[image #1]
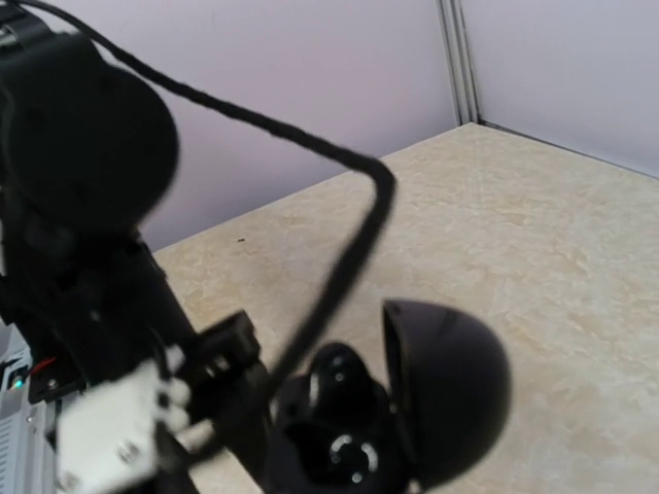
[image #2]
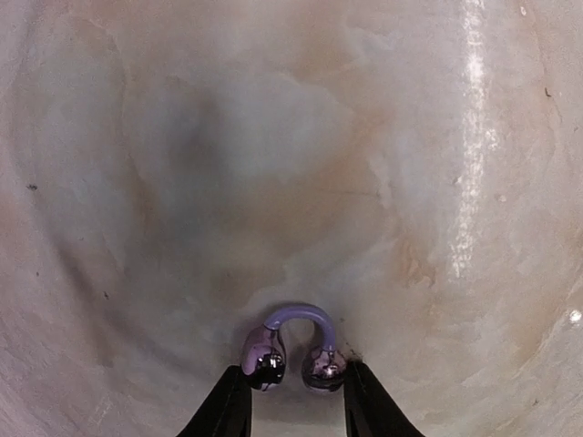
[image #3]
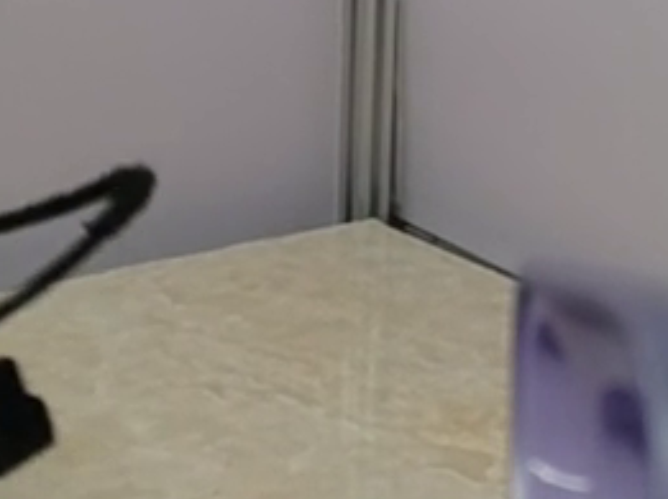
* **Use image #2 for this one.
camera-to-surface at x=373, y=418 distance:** 62 millimetres
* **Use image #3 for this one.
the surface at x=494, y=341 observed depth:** 763 millimetres
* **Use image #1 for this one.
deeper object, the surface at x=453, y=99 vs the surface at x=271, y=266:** The surface at x=453, y=99
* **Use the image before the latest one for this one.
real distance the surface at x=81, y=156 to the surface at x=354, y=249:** 80 millimetres
